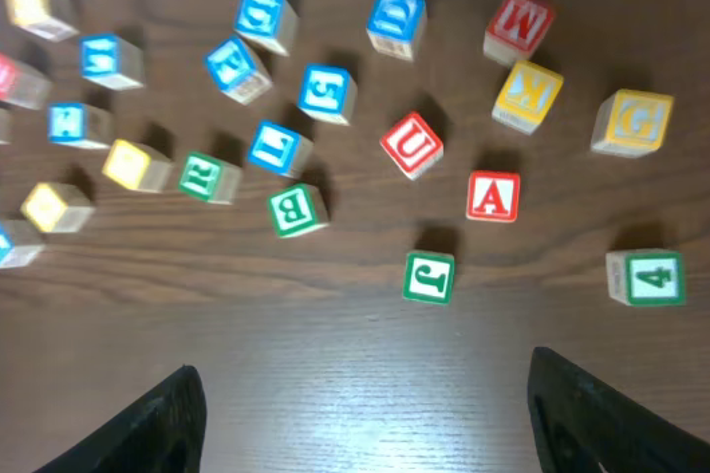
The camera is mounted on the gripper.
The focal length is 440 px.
Toward the cube at pixel <430, 268>: must the block at pixel <632, 118> shift left or right in the frame?
Left

Which is it in the photo: is the block at pixel <632, 118> up or down from the cube at pixel <430, 268>?
Up

